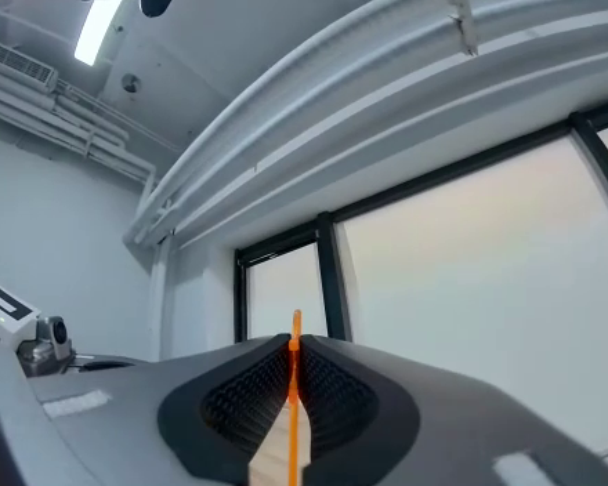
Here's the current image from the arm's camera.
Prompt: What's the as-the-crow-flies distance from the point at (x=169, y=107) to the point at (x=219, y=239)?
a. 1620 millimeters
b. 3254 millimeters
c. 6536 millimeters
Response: a

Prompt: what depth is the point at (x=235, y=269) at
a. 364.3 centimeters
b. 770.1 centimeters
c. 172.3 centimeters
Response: c

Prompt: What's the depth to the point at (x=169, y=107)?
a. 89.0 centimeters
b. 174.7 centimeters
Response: b

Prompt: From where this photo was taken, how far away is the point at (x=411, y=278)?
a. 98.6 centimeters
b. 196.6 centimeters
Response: a

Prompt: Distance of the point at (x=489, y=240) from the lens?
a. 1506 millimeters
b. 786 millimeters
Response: b

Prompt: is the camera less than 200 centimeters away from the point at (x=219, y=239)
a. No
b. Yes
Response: b

